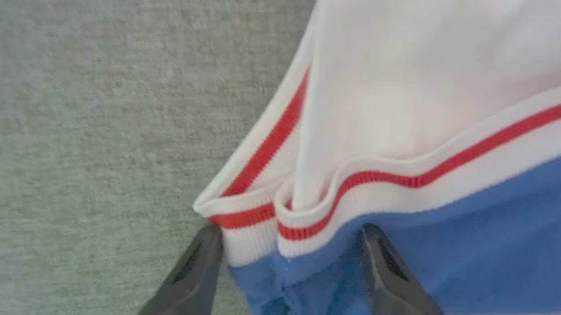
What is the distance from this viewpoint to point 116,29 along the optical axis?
0.09 m

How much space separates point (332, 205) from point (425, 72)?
43 mm

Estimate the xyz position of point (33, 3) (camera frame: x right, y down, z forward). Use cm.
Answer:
(-6.1, -3.8, 9.1)

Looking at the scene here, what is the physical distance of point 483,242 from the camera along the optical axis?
0.10 m

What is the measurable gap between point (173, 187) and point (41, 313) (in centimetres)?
5.2

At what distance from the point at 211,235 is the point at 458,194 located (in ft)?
0.23

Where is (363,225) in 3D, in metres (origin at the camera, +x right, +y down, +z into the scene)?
(0.023, 0.019, 0.095)

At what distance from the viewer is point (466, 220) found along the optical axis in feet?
0.32

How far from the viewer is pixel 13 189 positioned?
9.2cm

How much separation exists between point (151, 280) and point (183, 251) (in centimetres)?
1.2

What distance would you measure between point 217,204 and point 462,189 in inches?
2.67

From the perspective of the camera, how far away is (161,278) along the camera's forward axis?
3.74 inches

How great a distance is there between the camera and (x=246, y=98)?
9.2 centimetres

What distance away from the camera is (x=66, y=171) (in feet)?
0.30

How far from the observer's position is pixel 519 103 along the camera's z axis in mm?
93

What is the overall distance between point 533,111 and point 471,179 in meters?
0.03

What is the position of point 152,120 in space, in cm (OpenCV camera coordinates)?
(-3.2, -0.9, 9.2)

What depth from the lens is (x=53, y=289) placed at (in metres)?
0.09
